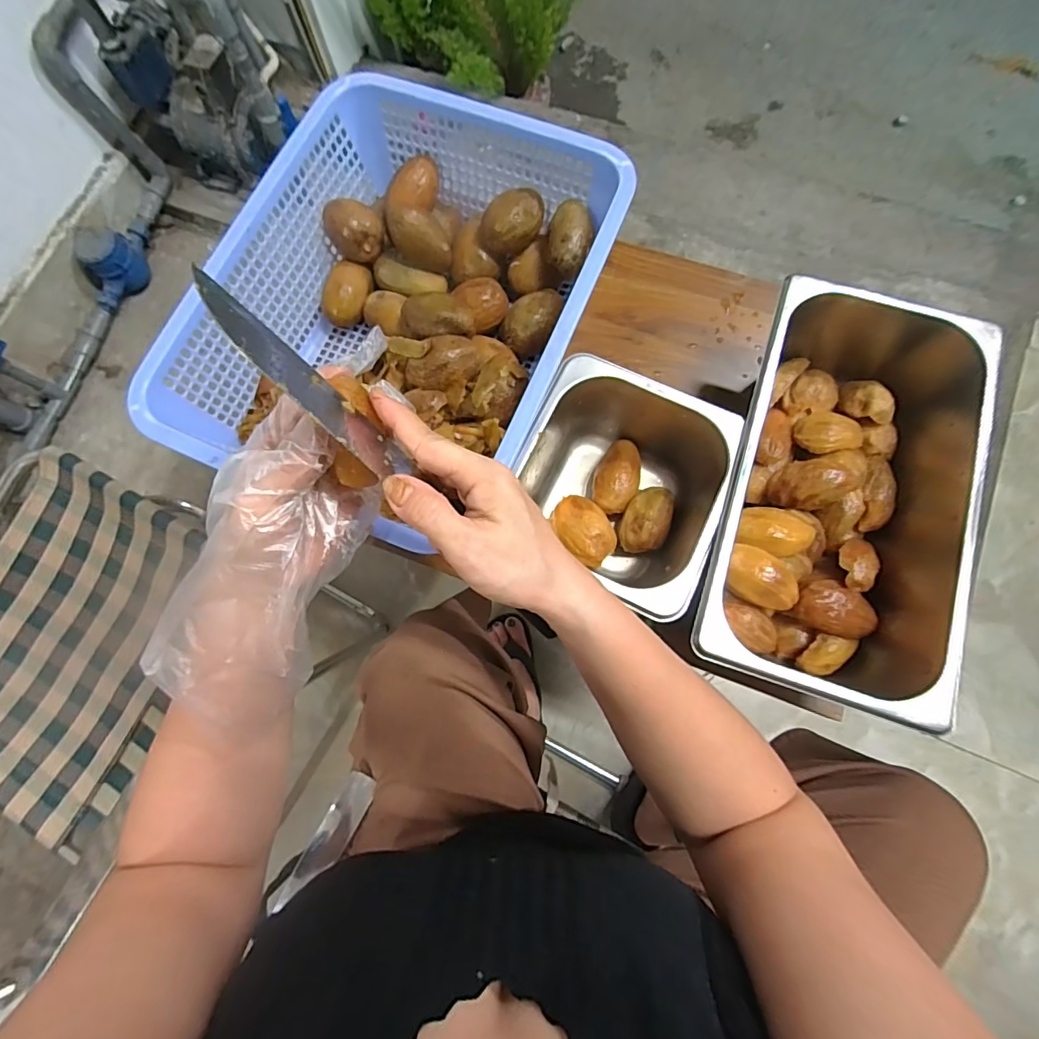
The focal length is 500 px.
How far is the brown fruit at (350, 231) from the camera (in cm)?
47.1
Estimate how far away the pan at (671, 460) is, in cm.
42.1
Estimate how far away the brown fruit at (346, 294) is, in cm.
49.3
